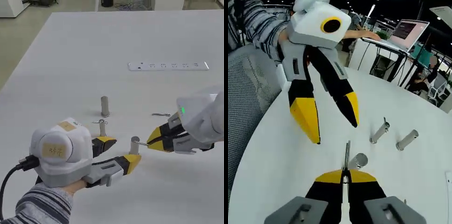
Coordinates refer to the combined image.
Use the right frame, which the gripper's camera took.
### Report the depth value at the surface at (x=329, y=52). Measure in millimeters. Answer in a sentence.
The estimated depth of the surface at (x=329, y=52) from the camera is 157 mm.

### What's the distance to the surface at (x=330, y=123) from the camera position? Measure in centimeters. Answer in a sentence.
The surface at (x=330, y=123) is at a depth of 25.1 cm.

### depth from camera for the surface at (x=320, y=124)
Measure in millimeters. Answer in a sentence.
The surface at (x=320, y=124) sits 241 mm from the camera.

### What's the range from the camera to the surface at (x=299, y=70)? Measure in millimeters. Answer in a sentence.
Seen from the camera, the surface at (x=299, y=70) lies at a depth of 116 mm.

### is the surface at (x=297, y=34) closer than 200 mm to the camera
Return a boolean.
True

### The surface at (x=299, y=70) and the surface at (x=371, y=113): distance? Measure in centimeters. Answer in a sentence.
The surface at (x=299, y=70) and the surface at (x=371, y=113) are 23.9 cm apart.

